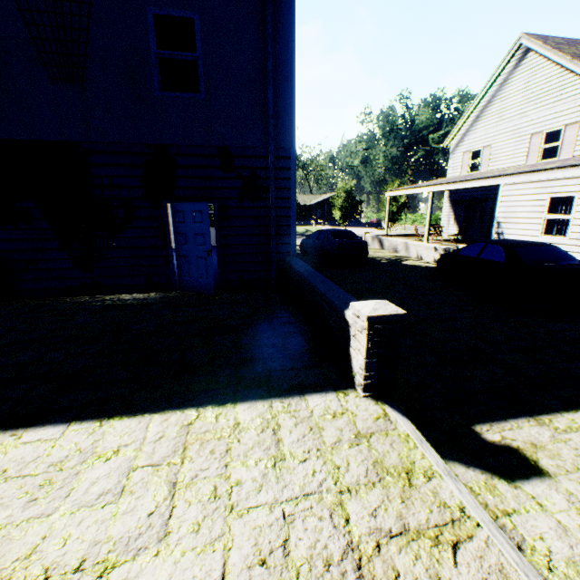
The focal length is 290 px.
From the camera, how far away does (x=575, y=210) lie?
9820 millimetres

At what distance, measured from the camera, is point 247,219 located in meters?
7.40

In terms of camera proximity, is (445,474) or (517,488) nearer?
(445,474)

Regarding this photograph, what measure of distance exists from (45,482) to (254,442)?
1.59 meters

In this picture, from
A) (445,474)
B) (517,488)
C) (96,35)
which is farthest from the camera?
(96,35)

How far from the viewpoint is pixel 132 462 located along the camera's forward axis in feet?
7.80

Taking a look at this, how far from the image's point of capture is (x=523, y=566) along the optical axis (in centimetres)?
171

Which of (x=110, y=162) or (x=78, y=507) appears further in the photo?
(x=110, y=162)

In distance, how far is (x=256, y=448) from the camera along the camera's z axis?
8.26 ft

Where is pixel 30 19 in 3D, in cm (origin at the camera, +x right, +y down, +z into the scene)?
(-510, -531, 569)

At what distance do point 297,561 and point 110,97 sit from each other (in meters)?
8.29

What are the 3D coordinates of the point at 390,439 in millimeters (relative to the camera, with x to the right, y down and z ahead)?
(898, 1344, 2600)

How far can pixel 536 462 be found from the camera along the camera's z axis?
2.84 m

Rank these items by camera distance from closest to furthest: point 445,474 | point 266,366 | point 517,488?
point 445,474, point 517,488, point 266,366

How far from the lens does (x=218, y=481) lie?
2205mm

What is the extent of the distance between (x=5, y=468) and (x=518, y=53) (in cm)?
2562

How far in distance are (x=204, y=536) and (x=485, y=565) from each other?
1675 millimetres

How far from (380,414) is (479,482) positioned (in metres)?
0.99

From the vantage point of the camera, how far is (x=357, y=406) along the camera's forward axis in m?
3.05

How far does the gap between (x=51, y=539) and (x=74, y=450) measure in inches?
31.0

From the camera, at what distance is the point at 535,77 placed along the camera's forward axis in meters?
15.7

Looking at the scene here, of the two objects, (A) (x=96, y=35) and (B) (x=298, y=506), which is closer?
(B) (x=298, y=506)

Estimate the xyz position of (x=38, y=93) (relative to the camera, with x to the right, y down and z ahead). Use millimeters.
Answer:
(-5207, -4062, 6004)
